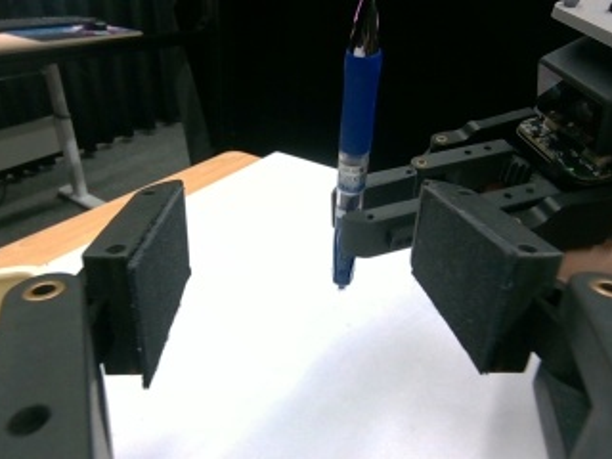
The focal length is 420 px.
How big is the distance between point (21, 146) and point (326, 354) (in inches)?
68.54

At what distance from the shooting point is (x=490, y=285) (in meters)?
0.084

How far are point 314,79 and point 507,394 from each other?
98.9cm

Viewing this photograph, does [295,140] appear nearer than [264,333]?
No

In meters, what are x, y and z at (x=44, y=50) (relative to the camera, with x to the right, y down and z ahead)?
(-0.680, -0.467, 1.025)

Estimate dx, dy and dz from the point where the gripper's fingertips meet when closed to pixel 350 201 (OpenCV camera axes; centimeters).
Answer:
(1.8, -1.4, 6.5)

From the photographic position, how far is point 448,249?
0.324 feet

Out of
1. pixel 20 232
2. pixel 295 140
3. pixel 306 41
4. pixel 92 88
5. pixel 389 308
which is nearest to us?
pixel 389 308

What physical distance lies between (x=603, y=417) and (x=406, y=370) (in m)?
0.281

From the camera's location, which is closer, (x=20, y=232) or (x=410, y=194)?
(x=410, y=194)

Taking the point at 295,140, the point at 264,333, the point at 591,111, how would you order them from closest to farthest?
1. the point at 591,111
2. the point at 264,333
3. the point at 295,140

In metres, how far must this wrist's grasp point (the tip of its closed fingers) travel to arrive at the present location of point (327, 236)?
0.371

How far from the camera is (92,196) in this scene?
1.801m

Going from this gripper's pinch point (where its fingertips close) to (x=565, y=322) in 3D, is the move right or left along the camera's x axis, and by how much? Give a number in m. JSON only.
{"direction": "right", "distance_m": 0.042}

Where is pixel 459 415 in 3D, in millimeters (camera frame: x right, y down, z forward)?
(104, 127, 290)

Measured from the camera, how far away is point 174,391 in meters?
0.292

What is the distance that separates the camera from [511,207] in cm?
18.0

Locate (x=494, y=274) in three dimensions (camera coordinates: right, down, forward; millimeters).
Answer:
(36, 9, 82)

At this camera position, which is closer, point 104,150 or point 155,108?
point 104,150

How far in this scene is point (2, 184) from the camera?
1938mm

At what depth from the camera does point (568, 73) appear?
171 millimetres

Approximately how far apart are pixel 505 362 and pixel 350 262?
0.117 metres

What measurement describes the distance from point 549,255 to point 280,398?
0.251 m

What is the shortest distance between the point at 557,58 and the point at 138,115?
2622 mm

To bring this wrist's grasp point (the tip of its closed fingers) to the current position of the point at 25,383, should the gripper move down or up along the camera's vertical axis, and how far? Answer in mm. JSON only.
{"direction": "down", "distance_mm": 17}

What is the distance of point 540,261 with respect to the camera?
77 millimetres

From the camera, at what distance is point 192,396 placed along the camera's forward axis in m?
0.289
